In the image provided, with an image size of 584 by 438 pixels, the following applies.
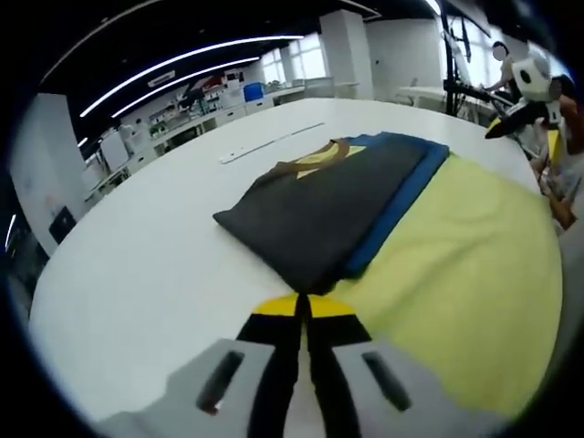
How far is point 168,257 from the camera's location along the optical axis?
0.19m

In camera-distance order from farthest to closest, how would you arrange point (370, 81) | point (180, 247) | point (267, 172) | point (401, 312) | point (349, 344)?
1. point (370, 81)
2. point (267, 172)
3. point (180, 247)
4. point (401, 312)
5. point (349, 344)

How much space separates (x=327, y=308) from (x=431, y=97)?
2288 millimetres

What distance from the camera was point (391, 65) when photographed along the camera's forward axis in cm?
306.6

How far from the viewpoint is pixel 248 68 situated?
497.6cm

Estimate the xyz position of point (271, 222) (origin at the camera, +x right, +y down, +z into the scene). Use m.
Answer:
(-0.030, 0.005, 0.200)

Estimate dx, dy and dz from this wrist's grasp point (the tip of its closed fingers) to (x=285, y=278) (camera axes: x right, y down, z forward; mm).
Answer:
(-9, -3, 20)

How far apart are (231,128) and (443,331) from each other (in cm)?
89.0

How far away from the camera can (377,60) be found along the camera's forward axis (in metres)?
3.21

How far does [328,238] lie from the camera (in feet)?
0.54

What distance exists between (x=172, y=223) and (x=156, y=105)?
21.317 ft

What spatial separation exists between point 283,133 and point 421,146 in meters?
0.34

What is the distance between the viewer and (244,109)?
201.5cm

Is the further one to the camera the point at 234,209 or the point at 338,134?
the point at 338,134

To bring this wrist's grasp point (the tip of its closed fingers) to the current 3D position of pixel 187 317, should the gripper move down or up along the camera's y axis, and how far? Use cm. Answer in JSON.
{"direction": "down", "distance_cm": 3.7}

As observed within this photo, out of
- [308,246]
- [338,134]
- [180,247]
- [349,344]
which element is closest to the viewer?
[349,344]

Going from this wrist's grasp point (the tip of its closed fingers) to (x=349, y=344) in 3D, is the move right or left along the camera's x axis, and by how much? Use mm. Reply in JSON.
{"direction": "right", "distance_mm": 22}

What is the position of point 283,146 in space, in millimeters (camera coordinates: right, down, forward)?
(-37, -153, 397)

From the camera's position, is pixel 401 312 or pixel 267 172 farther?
pixel 267 172

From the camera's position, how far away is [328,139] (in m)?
0.39

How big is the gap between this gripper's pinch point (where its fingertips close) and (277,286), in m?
0.03

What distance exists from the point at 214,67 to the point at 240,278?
6.88 m

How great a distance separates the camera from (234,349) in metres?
0.06

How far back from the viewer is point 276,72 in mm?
4897

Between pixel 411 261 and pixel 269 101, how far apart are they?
2.58 meters

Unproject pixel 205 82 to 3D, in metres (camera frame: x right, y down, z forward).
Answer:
(-3.021, -4.284, 4.485)

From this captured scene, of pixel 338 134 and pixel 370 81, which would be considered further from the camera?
pixel 370 81
